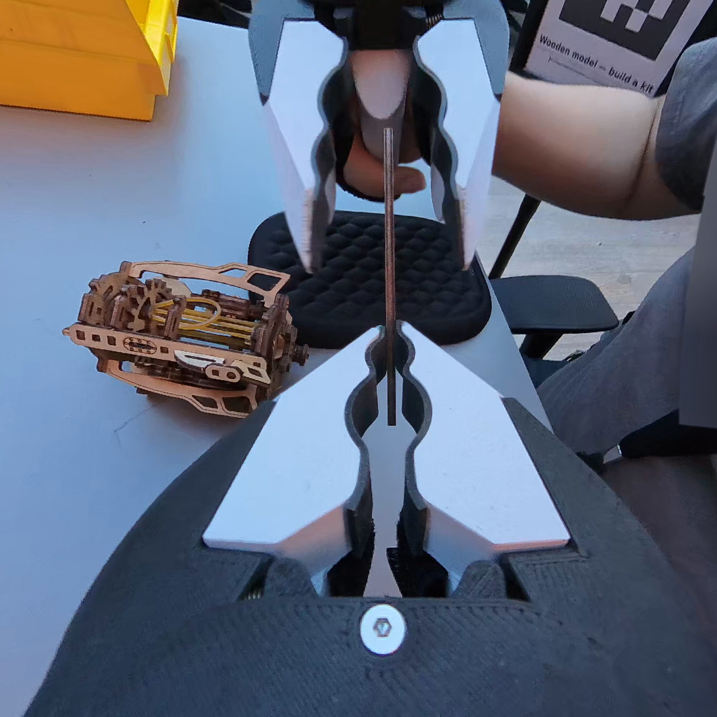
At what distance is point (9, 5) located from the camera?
288 millimetres

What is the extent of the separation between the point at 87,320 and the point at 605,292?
1739mm

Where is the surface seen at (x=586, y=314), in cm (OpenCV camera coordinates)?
(31.7, -5.9, 49.7)

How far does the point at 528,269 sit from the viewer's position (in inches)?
58.21

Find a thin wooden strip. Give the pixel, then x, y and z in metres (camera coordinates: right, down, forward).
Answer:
[389, 252], at (0.013, -0.039, 0.141)

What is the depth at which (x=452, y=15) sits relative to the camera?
0.493ft

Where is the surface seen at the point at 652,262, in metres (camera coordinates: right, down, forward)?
(1.355, -0.433, 1.624)

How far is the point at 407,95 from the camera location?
179mm

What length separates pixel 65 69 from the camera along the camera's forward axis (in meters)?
0.32

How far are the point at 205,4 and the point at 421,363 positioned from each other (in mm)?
2497

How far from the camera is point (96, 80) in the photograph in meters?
0.33

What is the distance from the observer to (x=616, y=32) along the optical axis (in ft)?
1.59

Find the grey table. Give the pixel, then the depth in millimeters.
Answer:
(12, 212), 289 millimeters

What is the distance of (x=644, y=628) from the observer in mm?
49

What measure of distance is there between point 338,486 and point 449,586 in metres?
0.15

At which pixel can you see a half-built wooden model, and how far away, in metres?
(185, 336), 0.192 metres

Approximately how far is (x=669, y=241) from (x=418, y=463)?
7.667 feet

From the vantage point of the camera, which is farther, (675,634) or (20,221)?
(20,221)

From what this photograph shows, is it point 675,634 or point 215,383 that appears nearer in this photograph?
point 675,634

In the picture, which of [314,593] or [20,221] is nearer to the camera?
[314,593]
